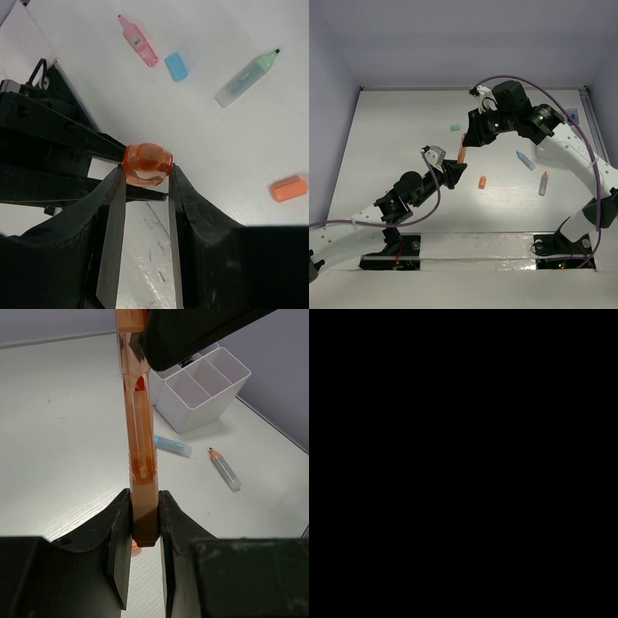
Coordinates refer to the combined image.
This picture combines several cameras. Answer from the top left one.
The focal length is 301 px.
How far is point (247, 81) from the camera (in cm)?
40.5
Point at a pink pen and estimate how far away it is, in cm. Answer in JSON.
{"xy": [138, 41], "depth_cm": 48.6}
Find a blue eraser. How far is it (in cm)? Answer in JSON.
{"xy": [176, 66], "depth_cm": 44.9}
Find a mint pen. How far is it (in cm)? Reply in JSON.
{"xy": [248, 77], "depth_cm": 40.4}
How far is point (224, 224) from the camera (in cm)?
7.7
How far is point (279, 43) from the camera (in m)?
0.40
